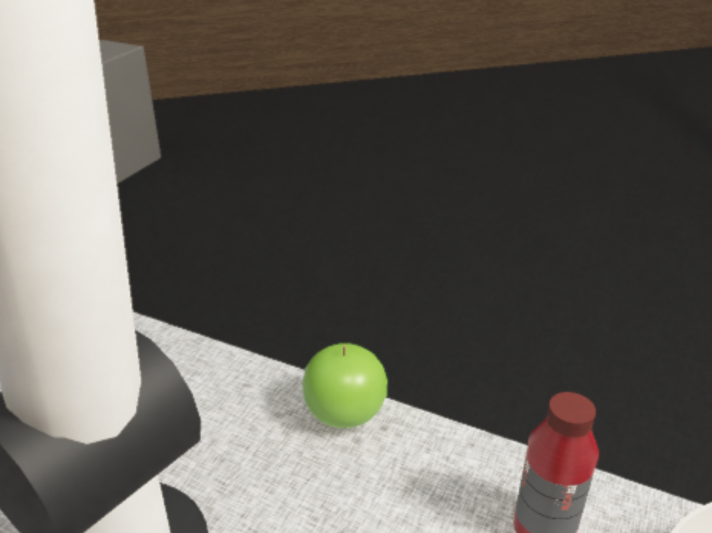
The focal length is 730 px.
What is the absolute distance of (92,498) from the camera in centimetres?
39.7

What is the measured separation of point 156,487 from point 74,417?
11.4 cm

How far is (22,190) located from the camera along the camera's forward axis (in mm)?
299

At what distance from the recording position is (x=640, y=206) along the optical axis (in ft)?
8.119

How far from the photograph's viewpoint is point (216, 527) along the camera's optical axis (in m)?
0.557

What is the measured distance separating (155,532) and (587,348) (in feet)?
5.061

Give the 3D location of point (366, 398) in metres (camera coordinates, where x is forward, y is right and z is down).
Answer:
(0.612, 0.009, 0.111)

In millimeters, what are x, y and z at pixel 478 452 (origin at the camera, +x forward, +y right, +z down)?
(625, 105, 159)

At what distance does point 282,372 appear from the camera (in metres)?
0.709

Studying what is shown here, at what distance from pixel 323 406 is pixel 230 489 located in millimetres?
101

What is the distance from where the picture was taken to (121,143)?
8.433 feet

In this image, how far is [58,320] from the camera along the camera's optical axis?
34.2 cm

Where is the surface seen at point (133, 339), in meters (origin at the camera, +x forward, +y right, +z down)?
(0.401, -0.122, 0.040)

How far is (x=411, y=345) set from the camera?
1850mm

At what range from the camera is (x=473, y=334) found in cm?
188.8
